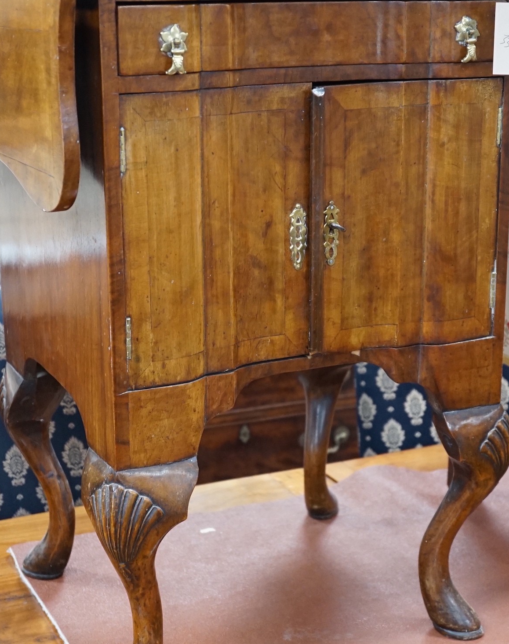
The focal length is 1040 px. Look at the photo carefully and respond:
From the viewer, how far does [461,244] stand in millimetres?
1320

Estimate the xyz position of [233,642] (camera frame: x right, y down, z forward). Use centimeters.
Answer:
(-3, 43, 138)

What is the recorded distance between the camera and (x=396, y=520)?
5.67 feet

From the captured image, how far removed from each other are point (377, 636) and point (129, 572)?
379 mm

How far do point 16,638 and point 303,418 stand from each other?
1.07 m

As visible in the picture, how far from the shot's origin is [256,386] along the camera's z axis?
2.26 meters

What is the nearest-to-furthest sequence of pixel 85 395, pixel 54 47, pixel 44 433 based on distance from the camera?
1. pixel 54 47
2. pixel 85 395
3. pixel 44 433

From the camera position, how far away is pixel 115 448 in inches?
46.6

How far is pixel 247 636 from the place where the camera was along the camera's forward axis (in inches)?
55.1

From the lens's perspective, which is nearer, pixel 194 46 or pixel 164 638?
pixel 194 46

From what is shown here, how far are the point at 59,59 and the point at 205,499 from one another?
97 cm

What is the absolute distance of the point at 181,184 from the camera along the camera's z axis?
1.14 metres

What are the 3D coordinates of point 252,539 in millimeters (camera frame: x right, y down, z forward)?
(-4, 351, 1667)

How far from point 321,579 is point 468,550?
249 mm

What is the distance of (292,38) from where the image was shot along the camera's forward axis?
3.85ft

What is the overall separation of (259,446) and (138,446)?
1150mm

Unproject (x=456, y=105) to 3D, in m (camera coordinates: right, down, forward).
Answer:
(0.25, -0.26, 1.27)

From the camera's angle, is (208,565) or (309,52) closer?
(309,52)

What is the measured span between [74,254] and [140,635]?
47cm

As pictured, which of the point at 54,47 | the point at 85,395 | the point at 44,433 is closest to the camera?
the point at 54,47

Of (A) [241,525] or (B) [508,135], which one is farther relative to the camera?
(A) [241,525]

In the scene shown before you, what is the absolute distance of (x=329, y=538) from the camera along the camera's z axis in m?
1.68

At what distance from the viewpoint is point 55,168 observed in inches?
42.3
